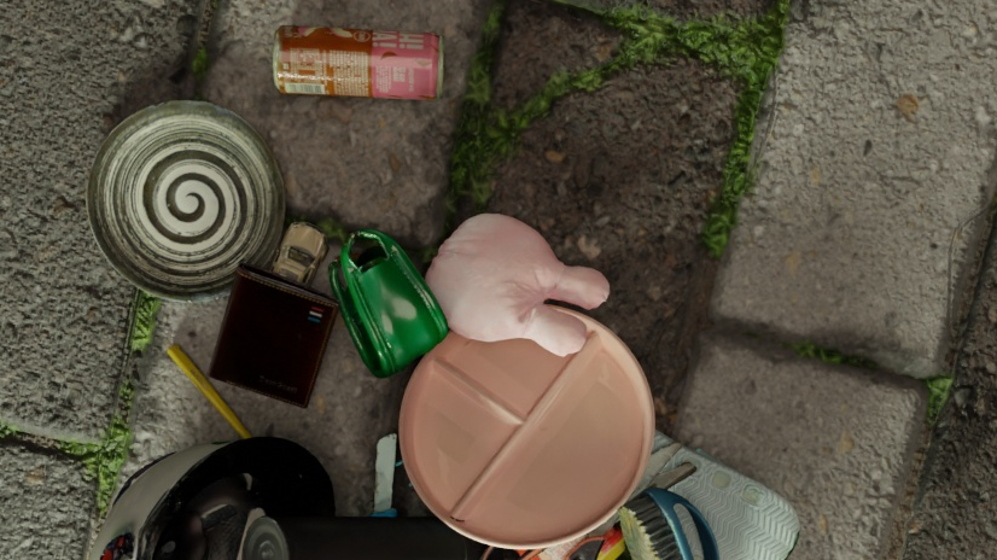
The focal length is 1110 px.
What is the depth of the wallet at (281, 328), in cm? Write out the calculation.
Endpoints: (291, 281), (254, 392)
Actual span ~ 10.5 cm
Span in the image = sqrt((291 - 254)**2 + (392 - 281)**2) = 117 px
Depth = focal length * actual span / span in the image = 1110 * 10.5 / 117 = 99.6 cm
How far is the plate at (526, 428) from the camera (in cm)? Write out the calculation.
Endpoints: (397, 428), (655, 428)
Actual span ~ 23.2 cm
Span in the image = 655 - 397 = 258 px
Depth = focal length * actual span / span in the image = 1110 * 23.2 / 258 = 99.8 cm
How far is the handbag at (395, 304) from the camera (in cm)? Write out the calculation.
Endpoints: (347, 238), (416, 361)
Actual span ~ 12.3 cm
Span in the image = sqrt((416 - 347)**2 + (361 - 238)**2) = 141 px
Depth = focal length * actual span / span in the image = 1110 * 12.3 / 141 = 96.8 cm
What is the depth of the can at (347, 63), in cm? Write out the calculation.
Endpoints: (272, 58), (441, 67)
Actual span ~ 14.9 cm
Span in the image = sqrt((441 - 272)**2 + (67 - 58)**2) = 169 px
Depth = focal length * actual span / span in the image = 1110 * 14.9 / 169 = 97.9 cm
